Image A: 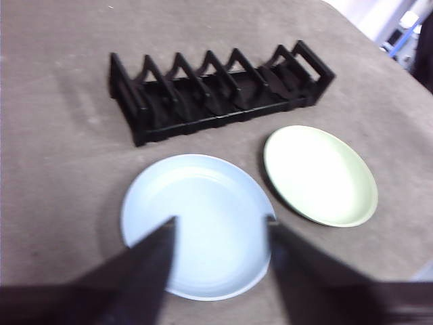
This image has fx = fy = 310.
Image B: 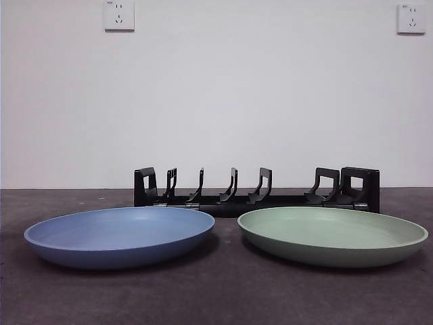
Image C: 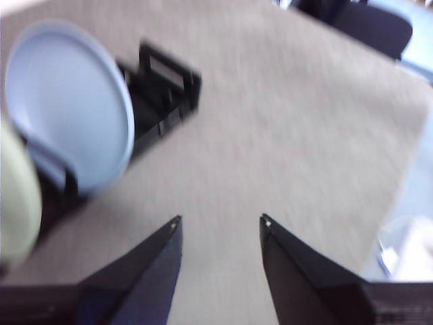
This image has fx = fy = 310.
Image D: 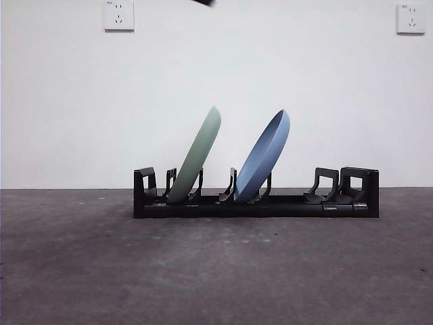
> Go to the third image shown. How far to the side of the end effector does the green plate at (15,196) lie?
left 0.204 m
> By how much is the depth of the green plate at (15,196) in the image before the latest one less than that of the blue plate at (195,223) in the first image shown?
0.102 m
